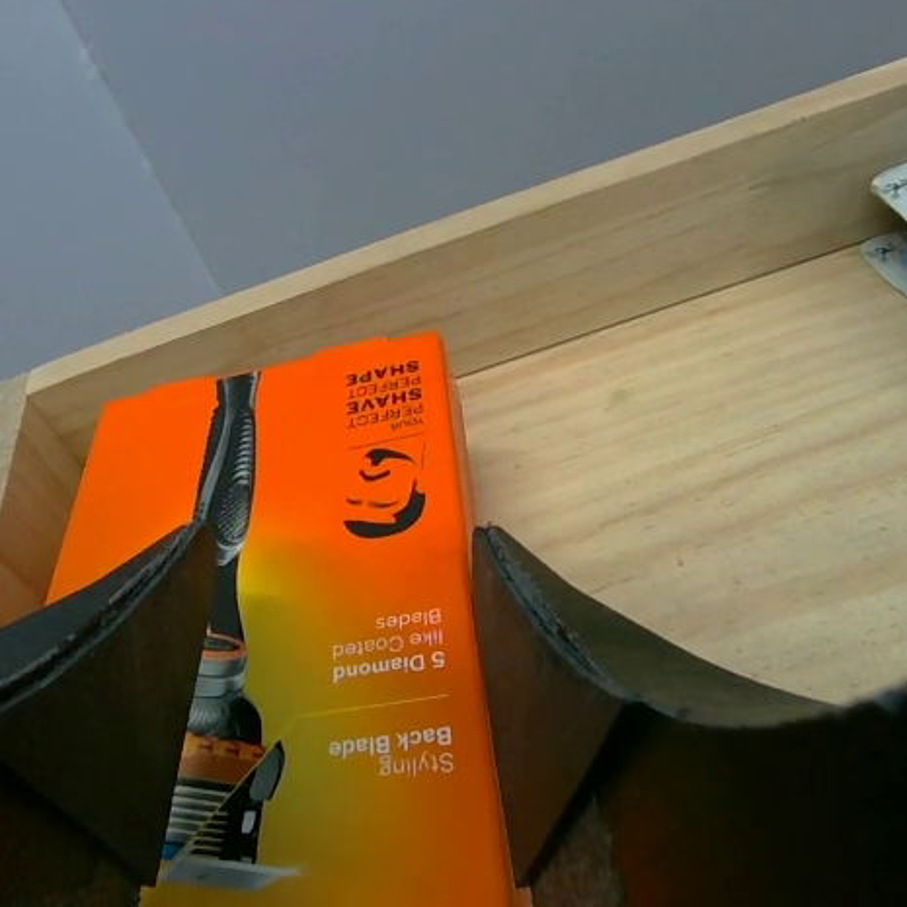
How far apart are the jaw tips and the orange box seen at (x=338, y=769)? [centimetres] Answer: 4.2 cm
